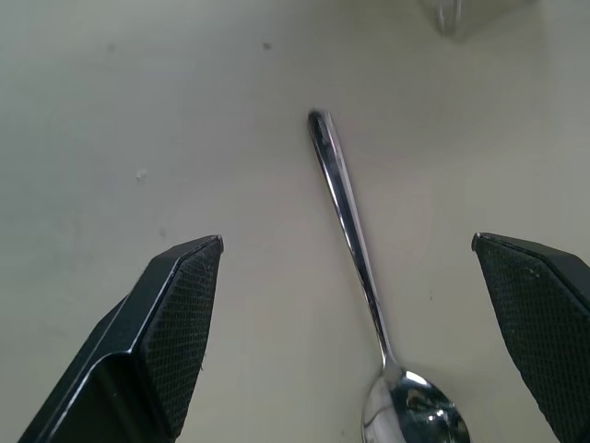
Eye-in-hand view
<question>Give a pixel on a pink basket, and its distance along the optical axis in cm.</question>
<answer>not in this picture</answer>
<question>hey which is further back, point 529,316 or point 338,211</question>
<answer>point 338,211</answer>
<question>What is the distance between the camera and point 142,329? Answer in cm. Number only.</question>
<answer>6.0</answer>
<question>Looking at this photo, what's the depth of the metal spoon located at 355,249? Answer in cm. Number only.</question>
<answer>16.3</answer>
